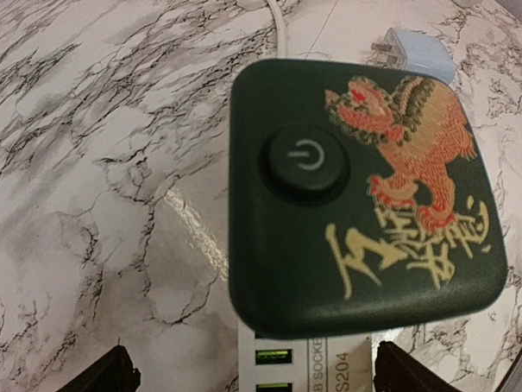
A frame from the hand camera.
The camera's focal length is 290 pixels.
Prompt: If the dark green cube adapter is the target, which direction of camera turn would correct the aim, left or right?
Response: right

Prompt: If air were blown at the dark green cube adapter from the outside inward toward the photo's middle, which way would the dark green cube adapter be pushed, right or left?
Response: left

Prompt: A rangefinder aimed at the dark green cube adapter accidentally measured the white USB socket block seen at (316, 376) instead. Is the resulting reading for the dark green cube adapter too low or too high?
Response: too high

